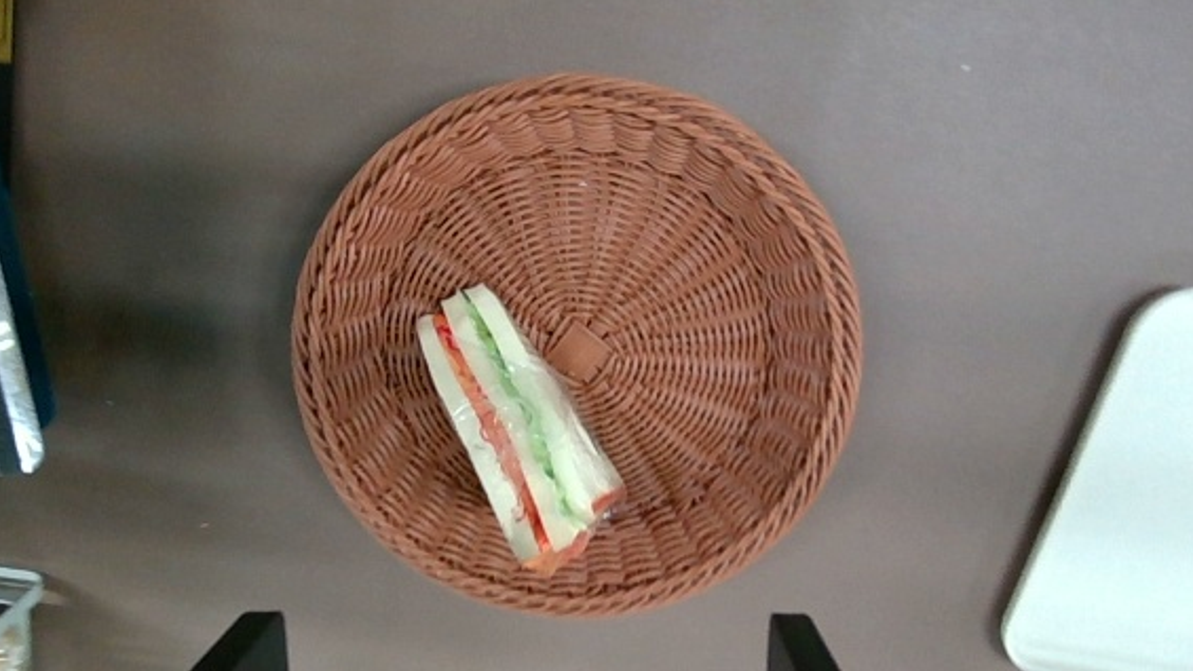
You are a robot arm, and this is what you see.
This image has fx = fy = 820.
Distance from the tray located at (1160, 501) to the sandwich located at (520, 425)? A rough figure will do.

Roughly 41 cm

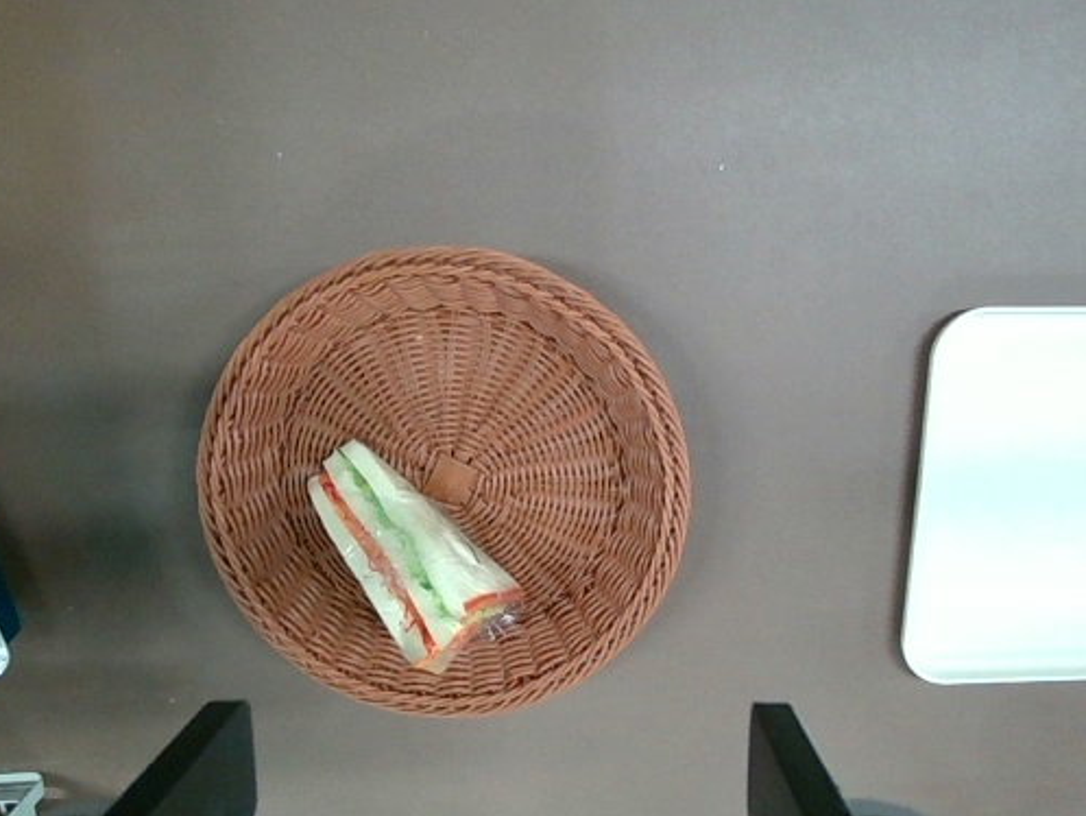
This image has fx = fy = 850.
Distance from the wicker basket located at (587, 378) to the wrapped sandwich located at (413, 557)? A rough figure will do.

Roughly 16 cm

